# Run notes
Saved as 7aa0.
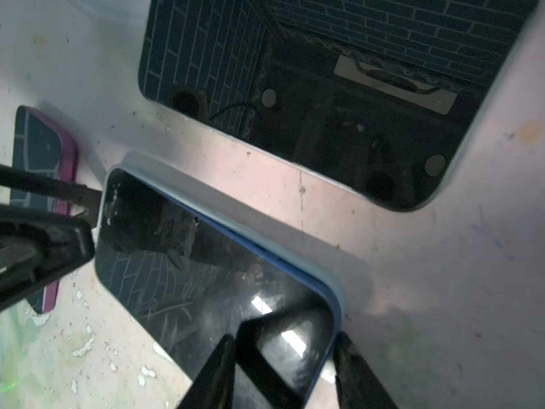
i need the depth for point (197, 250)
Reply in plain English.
Maybe 4.3 inches.
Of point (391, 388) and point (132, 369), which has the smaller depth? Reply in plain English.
point (391, 388)
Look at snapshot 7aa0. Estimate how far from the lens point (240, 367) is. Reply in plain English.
Roughly 3.9 inches from the viewpoint.
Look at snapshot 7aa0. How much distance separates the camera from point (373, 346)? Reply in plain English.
Maybe 3.5 inches.
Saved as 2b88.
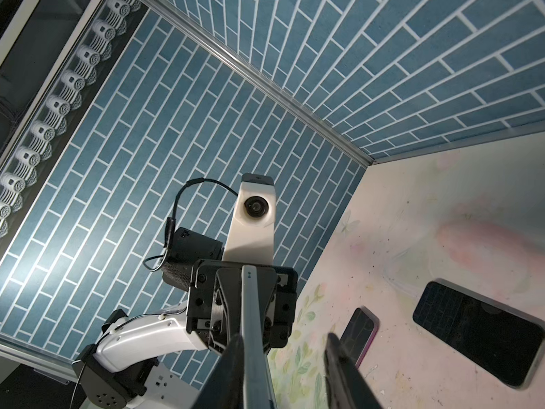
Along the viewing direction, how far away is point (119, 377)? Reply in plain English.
Point (119, 377) sits about 14.3 inches away.
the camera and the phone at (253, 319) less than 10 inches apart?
yes
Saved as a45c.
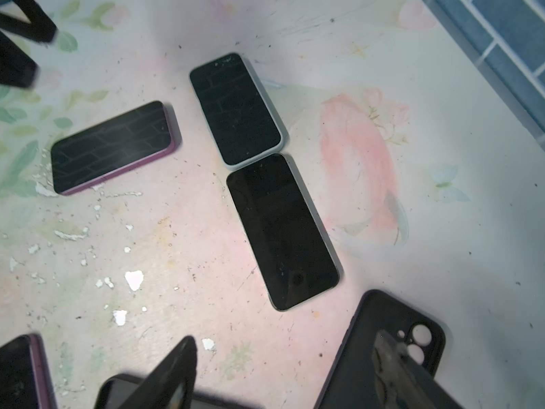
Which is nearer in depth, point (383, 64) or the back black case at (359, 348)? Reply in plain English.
Should be the back black case at (359, 348).
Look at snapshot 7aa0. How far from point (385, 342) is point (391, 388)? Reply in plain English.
0.7 inches or so.
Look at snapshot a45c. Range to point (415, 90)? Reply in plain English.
Roughly 11.1 inches from the viewpoint.
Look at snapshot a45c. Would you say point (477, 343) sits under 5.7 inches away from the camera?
no
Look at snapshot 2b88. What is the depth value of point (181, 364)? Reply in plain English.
Depth: 30.5 inches.
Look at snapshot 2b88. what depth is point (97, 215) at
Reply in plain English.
It's roughly 27.9 inches from the lens.
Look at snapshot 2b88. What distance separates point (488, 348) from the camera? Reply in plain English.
The camera is 10.3 inches from point (488, 348).
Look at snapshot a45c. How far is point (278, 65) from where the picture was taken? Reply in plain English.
12.3 inches from the camera.
